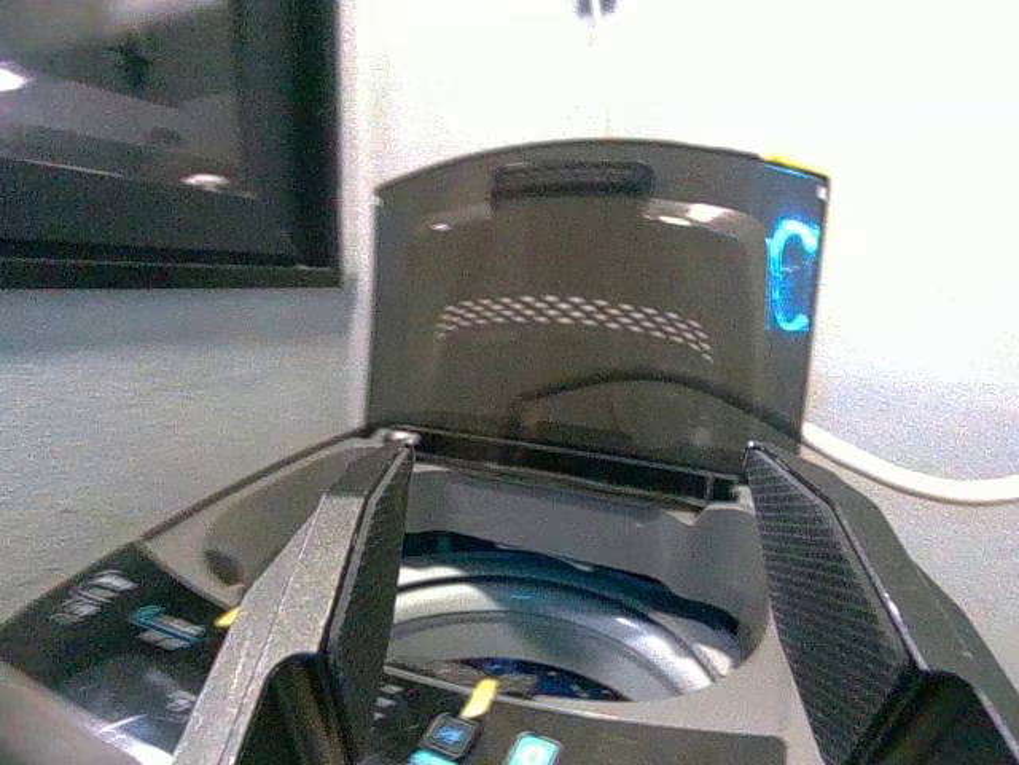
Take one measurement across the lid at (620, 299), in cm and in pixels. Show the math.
Actual size ≈ 41.8 cm
Endpoints: (375, 274), (812, 320)
Size in pixels = √((812 - 375)² + (320 - 274)²) = 439 px
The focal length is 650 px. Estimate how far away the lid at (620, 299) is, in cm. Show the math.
Distance = focal length · actual size / size in pixels = 650 · 41.8 / 439 = 61.9 cm
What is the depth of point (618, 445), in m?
0.59
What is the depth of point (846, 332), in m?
0.62
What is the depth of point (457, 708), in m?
0.29
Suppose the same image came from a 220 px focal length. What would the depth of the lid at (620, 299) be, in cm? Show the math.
Distance = focal length · actual size / size in pixels = 220 · 41.8 / 439 = 20.9 cm
